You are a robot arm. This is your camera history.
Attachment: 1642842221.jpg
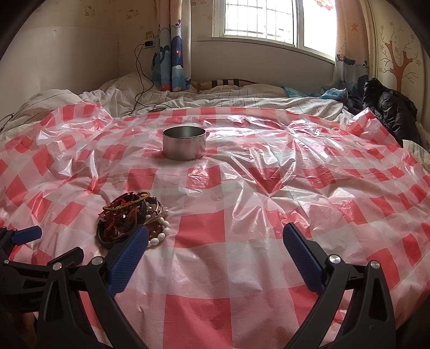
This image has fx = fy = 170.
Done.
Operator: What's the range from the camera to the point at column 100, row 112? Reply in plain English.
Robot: About 53.4 cm.
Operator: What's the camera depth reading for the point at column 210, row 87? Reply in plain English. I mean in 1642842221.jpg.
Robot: Around 95.7 cm.
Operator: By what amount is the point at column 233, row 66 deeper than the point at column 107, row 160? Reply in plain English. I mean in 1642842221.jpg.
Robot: Just about 62.9 cm.
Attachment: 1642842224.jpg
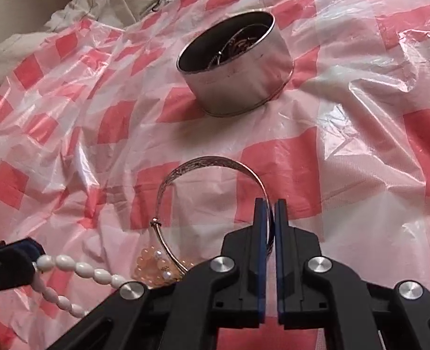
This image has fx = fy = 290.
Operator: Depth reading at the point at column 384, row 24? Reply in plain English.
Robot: The depth is 16.9 cm.
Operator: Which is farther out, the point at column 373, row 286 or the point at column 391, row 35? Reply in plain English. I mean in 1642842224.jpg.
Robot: Probably the point at column 391, row 35.
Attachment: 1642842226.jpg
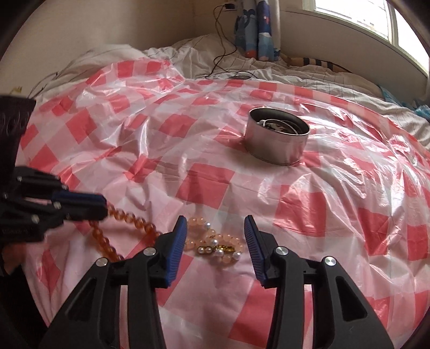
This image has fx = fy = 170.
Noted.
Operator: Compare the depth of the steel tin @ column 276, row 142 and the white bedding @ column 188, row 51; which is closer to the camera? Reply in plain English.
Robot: The closer one is the steel tin.
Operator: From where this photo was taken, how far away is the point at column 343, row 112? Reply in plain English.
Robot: Its depth is about 31.5 cm.
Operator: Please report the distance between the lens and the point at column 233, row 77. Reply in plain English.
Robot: It's about 55.9 cm away.
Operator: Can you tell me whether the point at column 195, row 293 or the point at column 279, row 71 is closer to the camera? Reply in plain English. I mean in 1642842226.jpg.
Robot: The point at column 195, row 293 is in front.
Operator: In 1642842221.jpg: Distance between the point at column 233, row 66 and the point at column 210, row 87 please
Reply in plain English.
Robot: ~24.9 cm
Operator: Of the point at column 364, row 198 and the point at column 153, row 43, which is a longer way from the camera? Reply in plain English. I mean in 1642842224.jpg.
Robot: The point at column 153, row 43 is deeper.
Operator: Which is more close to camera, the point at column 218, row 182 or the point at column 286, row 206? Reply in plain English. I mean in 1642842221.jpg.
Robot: The closer one is the point at column 286, row 206.
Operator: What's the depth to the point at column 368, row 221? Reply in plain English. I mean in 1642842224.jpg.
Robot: Approximately 11.4 cm.
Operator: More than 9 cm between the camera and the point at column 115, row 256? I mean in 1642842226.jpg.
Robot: Yes.
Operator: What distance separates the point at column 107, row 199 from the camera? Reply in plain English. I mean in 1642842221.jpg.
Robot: I'd say 23.0 cm.
